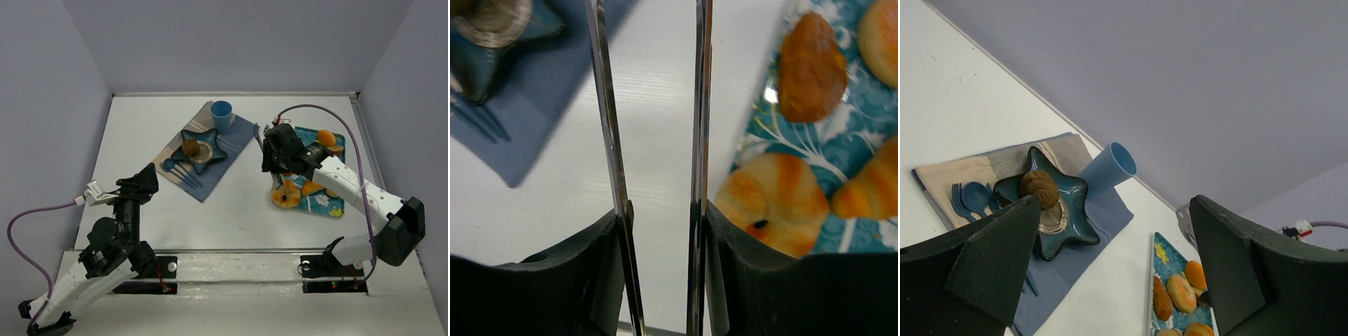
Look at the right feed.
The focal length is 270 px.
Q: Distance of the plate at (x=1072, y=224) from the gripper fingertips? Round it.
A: It's 39 centimeters.
